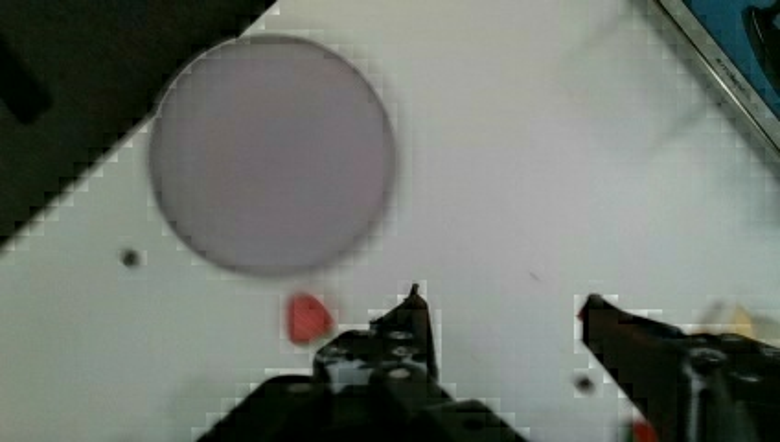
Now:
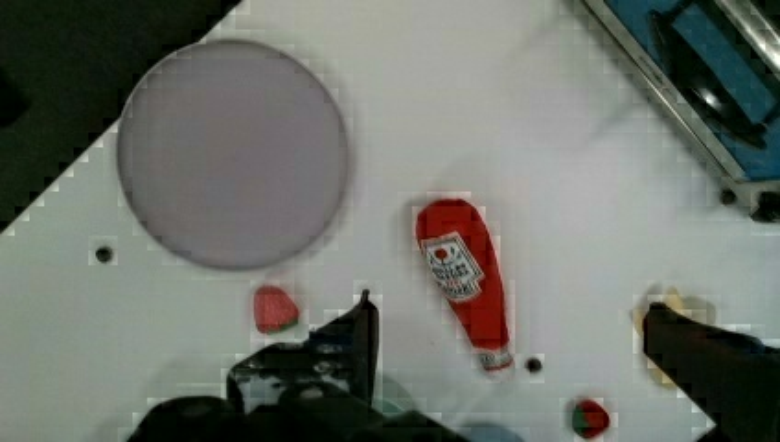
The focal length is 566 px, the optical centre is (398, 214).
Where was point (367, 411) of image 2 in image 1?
on the gripper
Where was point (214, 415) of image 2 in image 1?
on the gripper
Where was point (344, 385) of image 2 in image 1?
on the gripper
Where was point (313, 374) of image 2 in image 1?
on the gripper
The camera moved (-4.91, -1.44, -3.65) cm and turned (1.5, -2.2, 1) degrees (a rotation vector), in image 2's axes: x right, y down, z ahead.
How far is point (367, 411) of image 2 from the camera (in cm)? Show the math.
In image 1: it moves with the camera, so can't triangulate
Depth ≈ 9.7 cm
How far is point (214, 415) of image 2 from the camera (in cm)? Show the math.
In image 1: it moves with the camera, so can't triangulate
Depth ≈ 9.4 cm
